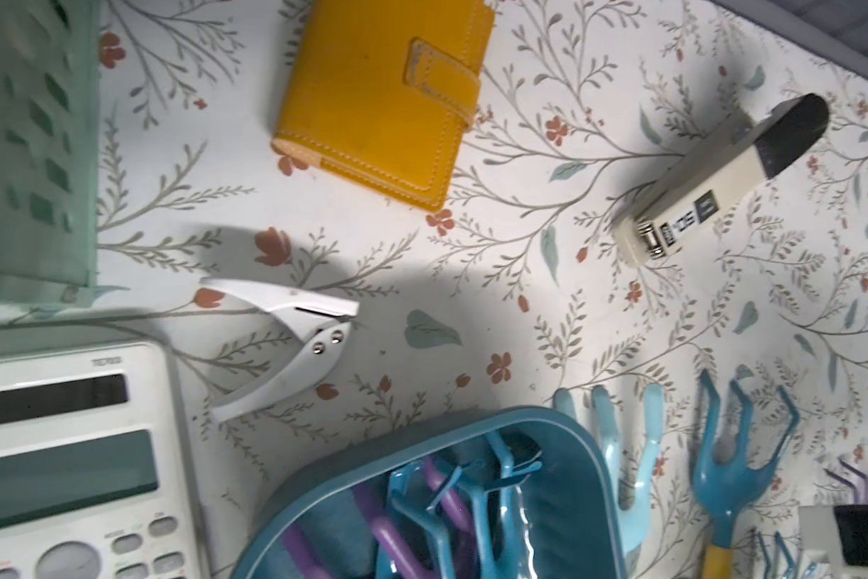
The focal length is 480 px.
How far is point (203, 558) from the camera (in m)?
0.191
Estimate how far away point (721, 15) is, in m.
0.332
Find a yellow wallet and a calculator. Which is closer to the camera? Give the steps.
Yellow wallet: pixel (382, 92), depth ≈ 20.6 cm
Calculator: pixel (36, 457), depth ≈ 16.3 cm
Compare the depths: 16.3 < 20.6
Answer: calculator
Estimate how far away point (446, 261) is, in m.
0.245
